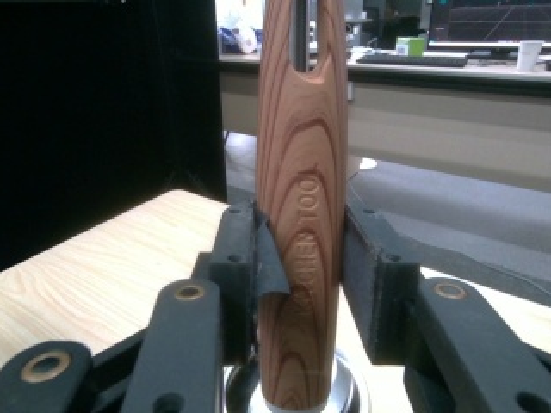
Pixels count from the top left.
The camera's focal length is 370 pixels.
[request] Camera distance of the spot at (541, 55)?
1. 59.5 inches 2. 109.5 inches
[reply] 1. 59.5 inches
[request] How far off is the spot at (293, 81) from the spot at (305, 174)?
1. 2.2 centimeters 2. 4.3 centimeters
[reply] 1. 2.2 centimeters
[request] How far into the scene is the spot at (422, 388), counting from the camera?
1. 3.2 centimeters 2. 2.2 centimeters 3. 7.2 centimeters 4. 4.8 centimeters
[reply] 3. 7.2 centimeters
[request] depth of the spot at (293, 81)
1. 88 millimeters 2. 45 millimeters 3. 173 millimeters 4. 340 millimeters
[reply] 1. 88 millimeters
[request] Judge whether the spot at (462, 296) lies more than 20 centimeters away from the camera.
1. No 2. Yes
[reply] 1. No
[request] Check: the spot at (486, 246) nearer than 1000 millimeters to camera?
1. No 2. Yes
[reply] 1. No
